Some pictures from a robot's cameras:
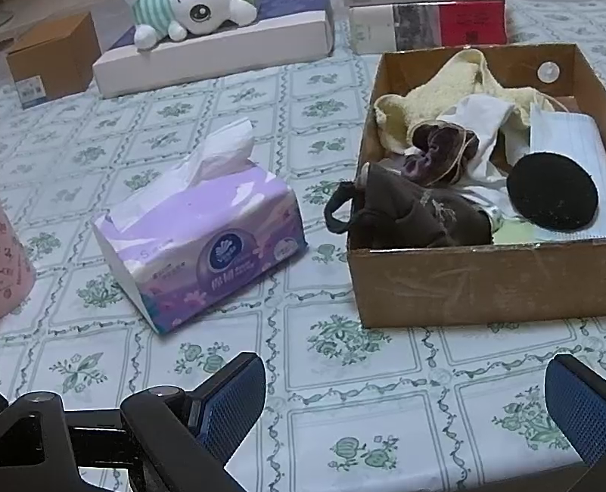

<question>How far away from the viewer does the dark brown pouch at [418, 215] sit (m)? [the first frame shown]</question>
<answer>The depth is 0.326 m.</answer>
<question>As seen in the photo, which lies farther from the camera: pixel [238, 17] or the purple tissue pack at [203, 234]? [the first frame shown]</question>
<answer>Pixel [238, 17] lies farther out.</answer>
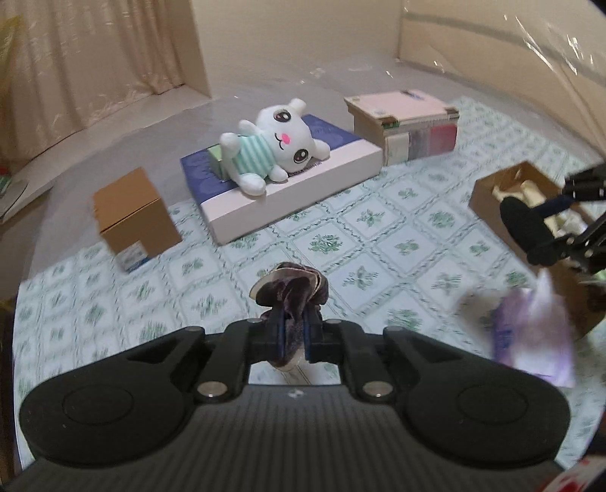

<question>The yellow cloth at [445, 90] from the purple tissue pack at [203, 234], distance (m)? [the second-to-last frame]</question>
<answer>Around 0.252 m.</answer>
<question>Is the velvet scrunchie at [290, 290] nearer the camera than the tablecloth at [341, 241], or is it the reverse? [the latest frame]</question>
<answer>That would be the velvet scrunchie.</answer>
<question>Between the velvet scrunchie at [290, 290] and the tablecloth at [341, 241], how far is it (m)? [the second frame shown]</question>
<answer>Close to 0.298 m.</answer>
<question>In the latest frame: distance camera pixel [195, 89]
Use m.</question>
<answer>Roughly 1.318 m from the viewpoint.</answer>
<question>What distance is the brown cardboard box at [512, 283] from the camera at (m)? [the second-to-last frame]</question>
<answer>The brown cardboard box at [512, 283] sits about 0.327 m away.</answer>
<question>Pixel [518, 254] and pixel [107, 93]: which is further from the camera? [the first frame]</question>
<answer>Pixel [107, 93] is farther.</answer>
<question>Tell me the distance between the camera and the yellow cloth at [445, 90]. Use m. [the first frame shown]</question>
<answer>Somewhere near 0.480 m.</answer>
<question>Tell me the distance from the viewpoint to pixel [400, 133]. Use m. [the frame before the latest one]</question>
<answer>It's 0.494 m away.</answer>
